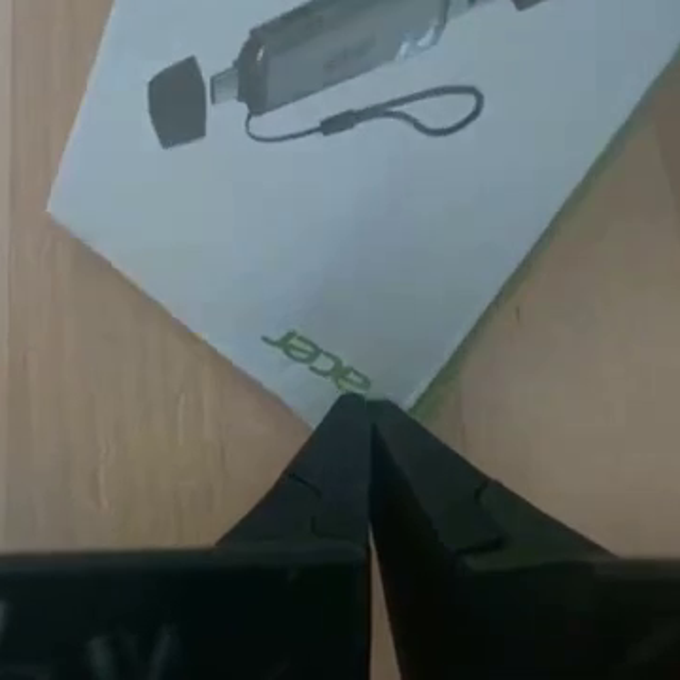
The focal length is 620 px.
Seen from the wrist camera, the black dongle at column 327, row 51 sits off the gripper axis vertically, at 65 mm up.
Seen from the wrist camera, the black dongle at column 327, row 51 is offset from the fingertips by 9 mm to the left.
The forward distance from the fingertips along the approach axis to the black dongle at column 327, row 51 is 18 mm.
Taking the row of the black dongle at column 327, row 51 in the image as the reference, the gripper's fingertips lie below it.
